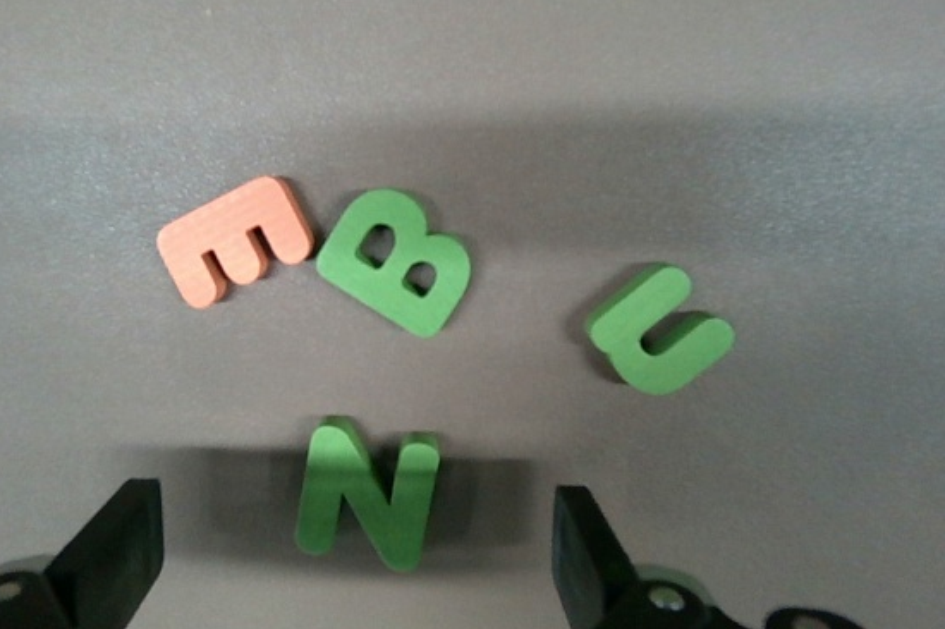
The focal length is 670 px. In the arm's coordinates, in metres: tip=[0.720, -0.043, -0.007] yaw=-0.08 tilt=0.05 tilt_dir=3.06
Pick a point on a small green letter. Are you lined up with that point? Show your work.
Small green letter: pixel (339, 473)
Going straight down, the gripper lands at: (358, 517)
Offset right in the picture ≈ -0.002 m
Offset up in the picture ≈ 0.016 m
Picture right, in the arm's axes = (cos(yaw), sin(yaw)) = (cos(-0.08), sin(-0.08)) = (0.997, -0.080)
Picture up, in the arm's axes = (-sin(yaw), cos(yaw)) = (0.080, 0.997)
Move = offset right × picture right + offset up × picture up = -0.002 × (0.997, -0.080) + 0.016 × (0.080, 0.997) = (-0.001, 0.016) m
Target = tip + move = (0.720, -0.043) + (-0.001, 0.016) = (0.719, -0.027) m
Distance to move = √((-0.001)² + 0.016²) = 0.016 m
Lined up (within 0.02 m)? 0.016 < 0.02, so yes
